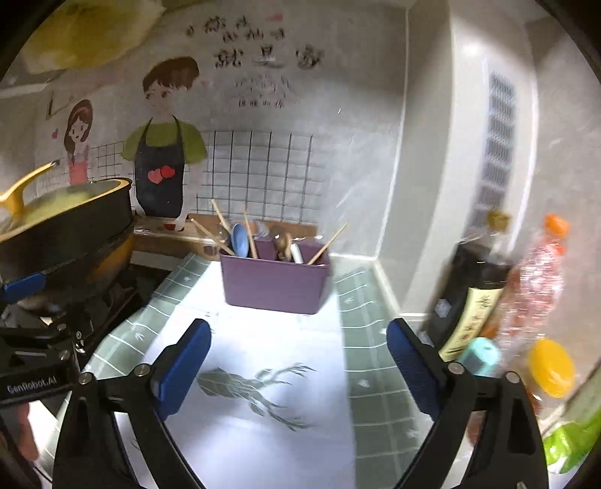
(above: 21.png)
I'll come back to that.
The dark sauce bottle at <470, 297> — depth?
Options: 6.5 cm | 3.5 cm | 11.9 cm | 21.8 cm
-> 21.8 cm
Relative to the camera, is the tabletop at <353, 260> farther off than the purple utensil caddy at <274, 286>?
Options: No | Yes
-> Yes
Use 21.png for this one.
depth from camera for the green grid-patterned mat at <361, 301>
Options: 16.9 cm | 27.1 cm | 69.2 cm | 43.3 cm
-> 43.3 cm
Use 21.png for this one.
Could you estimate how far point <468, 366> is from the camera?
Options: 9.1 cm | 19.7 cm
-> 19.7 cm
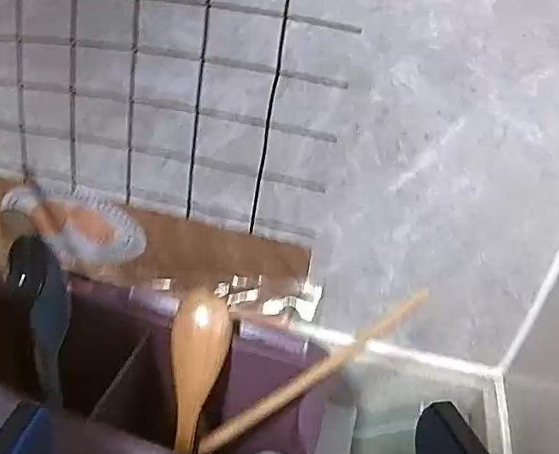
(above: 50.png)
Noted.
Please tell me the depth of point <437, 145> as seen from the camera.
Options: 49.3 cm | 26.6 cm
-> 26.6 cm
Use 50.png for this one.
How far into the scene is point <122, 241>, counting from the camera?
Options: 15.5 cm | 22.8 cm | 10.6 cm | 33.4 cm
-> 33.4 cm
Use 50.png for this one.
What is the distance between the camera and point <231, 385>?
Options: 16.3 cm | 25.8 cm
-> 25.8 cm
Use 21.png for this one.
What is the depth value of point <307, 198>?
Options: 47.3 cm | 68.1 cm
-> 47.3 cm
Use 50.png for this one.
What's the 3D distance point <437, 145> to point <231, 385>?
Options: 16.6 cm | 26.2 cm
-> 16.6 cm
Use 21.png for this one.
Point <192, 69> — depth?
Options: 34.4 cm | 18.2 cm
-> 34.4 cm
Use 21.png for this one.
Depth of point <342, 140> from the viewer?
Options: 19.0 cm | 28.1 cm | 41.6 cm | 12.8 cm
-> 41.6 cm
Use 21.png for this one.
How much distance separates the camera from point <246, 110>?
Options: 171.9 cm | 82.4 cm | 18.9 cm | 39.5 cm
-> 39.5 cm
